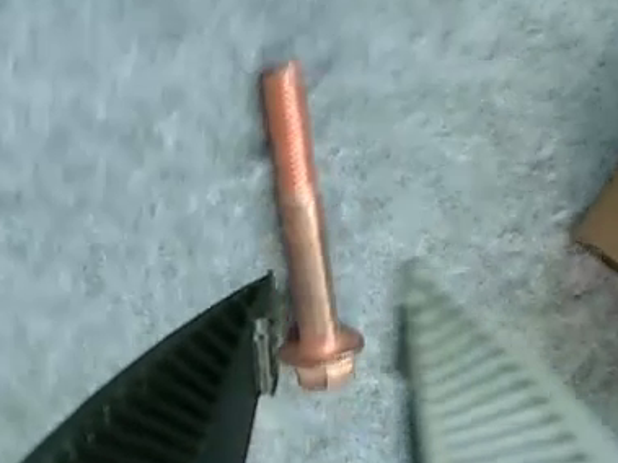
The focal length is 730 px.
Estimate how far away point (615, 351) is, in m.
0.198
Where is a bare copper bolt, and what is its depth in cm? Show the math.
Pixel: (320, 346)
Edge pixels: (303, 78), (323, 388)
Size in pixels = √((323 - 303)² + (388 - 78)²) = 311 px
True size ≈ 7.9 cm
Depth = focal length · true size / size in pixels = 730 · 7.9 / 311 = 18.5 cm
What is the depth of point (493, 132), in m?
0.176
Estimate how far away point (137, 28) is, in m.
0.157
